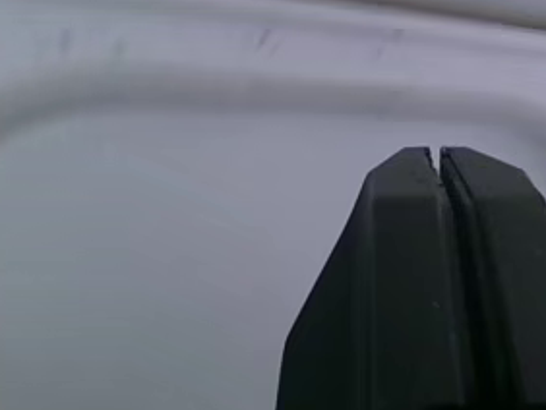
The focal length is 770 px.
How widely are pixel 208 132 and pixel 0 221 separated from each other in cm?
2.9

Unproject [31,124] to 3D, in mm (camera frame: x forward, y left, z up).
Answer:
(103, 31, 11)

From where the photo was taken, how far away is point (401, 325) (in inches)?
2.46

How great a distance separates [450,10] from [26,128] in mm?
80

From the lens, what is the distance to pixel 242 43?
117mm

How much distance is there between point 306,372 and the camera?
0.07 m

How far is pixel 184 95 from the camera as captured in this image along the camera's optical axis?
0.365ft

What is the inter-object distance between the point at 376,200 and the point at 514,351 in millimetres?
22

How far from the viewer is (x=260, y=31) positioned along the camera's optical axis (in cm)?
11.9

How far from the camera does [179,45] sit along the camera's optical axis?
0.371 ft

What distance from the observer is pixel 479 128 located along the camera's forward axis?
134 mm

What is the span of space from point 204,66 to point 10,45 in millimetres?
26

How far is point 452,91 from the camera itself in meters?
0.13

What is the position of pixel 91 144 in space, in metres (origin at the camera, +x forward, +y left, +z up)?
(0.105, 0.024, 0.008)

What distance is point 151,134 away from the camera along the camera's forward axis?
0.355 ft

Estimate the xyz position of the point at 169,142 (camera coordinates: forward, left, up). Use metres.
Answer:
(0.108, 0.014, 0.009)

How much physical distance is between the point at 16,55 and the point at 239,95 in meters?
0.03

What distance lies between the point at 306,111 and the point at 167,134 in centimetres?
2.2
